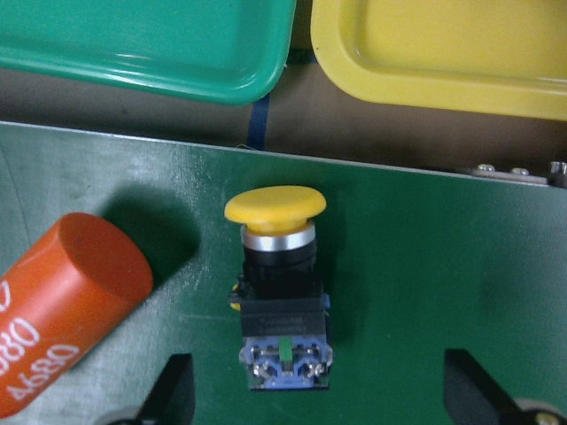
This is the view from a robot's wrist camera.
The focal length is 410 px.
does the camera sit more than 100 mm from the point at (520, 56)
Yes.

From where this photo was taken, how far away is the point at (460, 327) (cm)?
Around 18 cm.

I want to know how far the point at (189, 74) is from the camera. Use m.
Around 0.22 m.

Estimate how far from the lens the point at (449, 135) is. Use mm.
Around 236 mm.

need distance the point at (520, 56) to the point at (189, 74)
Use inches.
Around 7 in.

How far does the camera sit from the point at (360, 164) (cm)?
Around 17 cm.

